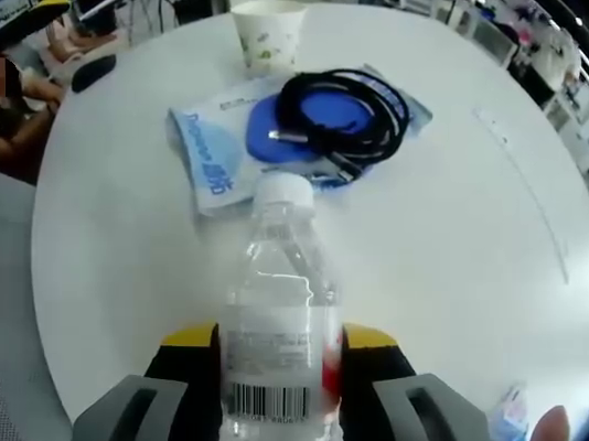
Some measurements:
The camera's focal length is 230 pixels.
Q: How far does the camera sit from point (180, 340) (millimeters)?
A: About 80 millimeters.
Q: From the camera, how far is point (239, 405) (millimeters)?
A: About 64 millimeters.
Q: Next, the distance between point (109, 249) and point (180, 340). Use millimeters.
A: About 108 millimeters.
